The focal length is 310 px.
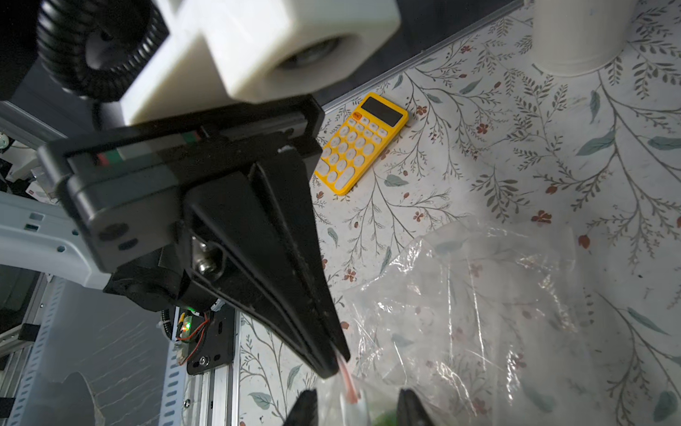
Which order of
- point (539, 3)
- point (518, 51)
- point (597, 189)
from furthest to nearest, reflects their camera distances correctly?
1. point (518, 51)
2. point (539, 3)
3. point (597, 189)

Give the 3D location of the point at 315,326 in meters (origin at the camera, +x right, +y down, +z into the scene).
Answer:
(-0.009, 0.038, 0.111)

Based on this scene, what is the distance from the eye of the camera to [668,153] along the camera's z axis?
266 mm

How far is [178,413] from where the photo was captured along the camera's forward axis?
39.4cm

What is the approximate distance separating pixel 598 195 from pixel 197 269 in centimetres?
33.7

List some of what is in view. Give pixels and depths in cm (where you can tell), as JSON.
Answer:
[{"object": "white cup", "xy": [582, 16], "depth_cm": 28.1}, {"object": "white slider", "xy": [355, 415]}, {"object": "yellow calculator", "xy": [362, 143], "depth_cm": 43.0}]

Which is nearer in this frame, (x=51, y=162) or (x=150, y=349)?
(x=51, y=162)

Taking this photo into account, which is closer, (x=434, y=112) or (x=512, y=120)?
(x=512, y=120)

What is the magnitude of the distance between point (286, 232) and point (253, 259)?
16mm

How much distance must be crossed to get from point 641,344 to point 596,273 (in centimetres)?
5.7

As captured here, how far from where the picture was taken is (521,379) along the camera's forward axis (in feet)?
0.800

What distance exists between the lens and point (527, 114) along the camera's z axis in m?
0.350

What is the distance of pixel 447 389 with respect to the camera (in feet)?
0.876

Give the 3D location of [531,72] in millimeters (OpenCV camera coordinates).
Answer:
(232, -158, 370)

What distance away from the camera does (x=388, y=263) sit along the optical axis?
13.75 inches

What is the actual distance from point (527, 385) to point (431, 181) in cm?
21.7

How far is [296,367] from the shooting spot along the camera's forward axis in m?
0.345

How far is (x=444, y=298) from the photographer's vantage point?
30.3 centimetres
